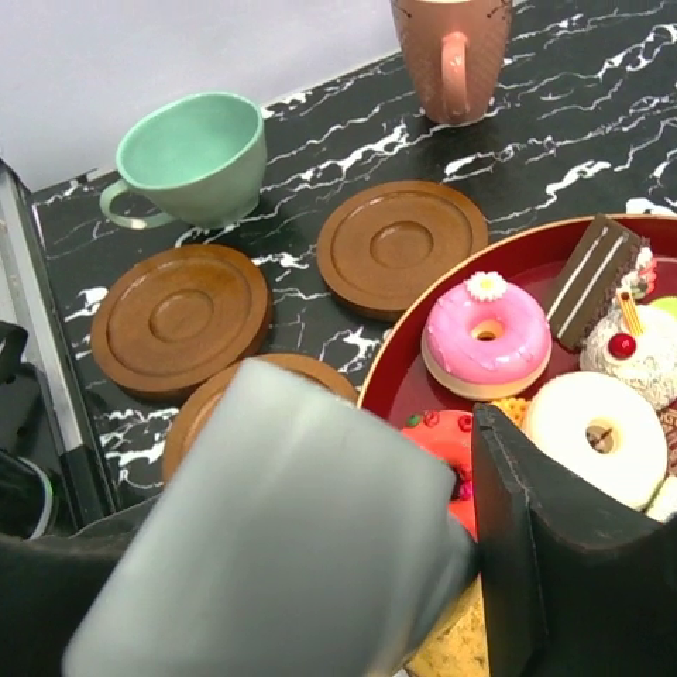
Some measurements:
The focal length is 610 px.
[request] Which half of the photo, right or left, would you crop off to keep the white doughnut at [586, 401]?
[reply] Left.
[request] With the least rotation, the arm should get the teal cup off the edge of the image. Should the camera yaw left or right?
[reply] Right.
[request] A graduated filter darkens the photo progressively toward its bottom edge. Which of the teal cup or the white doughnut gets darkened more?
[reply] The white doughnut.
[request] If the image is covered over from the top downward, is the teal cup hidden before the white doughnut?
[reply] Yes.
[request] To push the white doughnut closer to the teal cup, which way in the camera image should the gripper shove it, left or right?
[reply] Left.
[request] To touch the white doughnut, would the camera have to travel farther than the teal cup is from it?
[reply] No.
